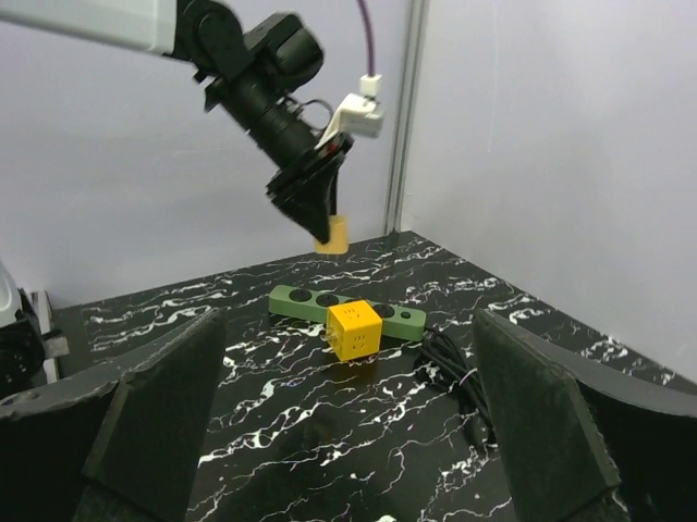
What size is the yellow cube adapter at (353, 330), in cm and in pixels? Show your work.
True size ≈ 7.8 cm
Opposite edges: (347, 302), (359, 356)
Size in the image = √((359 - 347)² + (356 - 302)²) = 55 px
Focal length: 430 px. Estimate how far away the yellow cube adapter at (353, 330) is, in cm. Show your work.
Distance = focal length × true size / size in the image = 430 × 7.8 / 55 = 61.0 cm
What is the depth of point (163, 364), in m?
0.101
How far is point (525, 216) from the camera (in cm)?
77.4
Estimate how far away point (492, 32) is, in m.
0.741
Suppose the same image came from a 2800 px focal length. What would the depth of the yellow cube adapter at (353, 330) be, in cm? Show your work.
Distance = focal length × true size / size in the image = 2800 × 7.8 / 55 = 397.1 cm
